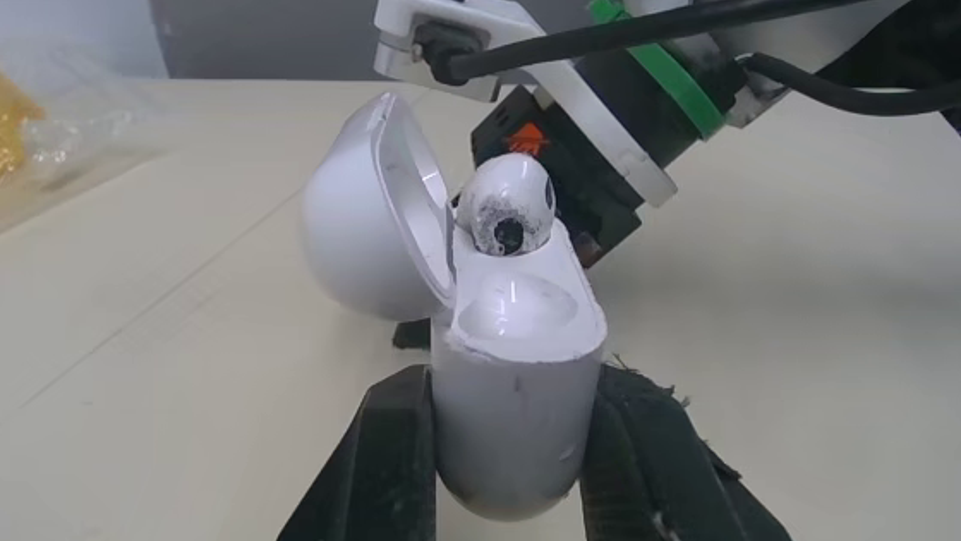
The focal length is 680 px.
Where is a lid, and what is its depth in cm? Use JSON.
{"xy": [378, 215], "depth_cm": 8.0}
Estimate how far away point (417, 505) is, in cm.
6.6
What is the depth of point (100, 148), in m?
0.513
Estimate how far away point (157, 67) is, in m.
0.799
